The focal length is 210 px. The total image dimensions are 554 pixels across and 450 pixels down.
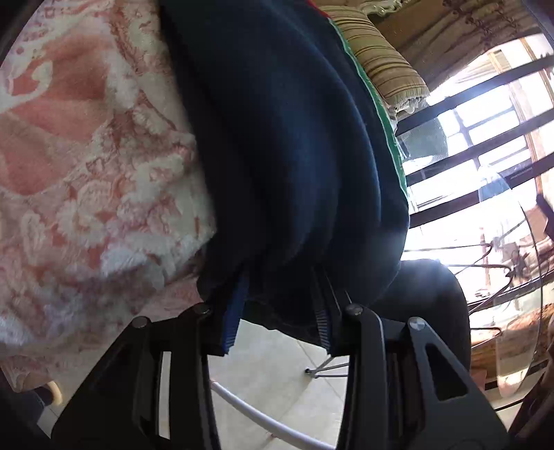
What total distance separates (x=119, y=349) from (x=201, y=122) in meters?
0.098

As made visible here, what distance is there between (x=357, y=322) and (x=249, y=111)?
92 mm

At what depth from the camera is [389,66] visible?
0.507 m

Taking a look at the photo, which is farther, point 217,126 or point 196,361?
point 217,126

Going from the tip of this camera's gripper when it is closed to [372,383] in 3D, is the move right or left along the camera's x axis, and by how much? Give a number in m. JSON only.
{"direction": "right", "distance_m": 0.025}

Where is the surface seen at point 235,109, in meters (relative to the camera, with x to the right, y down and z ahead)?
(-0.018, -0.048, 0.081)

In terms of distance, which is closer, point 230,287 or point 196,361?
point 196,361

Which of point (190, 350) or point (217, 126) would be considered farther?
point (217, 126)

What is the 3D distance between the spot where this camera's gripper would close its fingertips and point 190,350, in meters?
0.083

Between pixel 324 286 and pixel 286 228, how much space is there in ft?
0.101

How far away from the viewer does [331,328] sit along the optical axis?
66 millimetres

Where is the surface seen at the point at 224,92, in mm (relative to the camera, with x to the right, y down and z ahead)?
(-23, -56, 78)

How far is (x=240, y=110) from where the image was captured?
0.264 ft

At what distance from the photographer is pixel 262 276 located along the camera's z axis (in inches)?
4.19

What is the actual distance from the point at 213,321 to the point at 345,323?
47 millimetres

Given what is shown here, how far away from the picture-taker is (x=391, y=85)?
524 millimetres

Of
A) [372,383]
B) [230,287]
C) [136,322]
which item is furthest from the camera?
[230,287]

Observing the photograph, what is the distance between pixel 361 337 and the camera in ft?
0.186

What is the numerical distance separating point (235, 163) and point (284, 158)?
22 mm

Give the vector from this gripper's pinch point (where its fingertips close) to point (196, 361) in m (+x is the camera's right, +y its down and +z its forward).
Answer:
(-0.023, 0.006, -0.081)

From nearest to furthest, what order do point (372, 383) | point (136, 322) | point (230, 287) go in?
point (372, 383) < point (136, 322) < point (230, 287)

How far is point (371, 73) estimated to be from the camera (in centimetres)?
52.9

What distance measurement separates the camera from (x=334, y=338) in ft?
0.203

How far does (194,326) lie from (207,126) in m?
0.083

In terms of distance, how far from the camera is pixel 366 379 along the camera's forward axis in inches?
1.62

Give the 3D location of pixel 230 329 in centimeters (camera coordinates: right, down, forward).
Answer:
(-1.7, 3.9, 6.9)
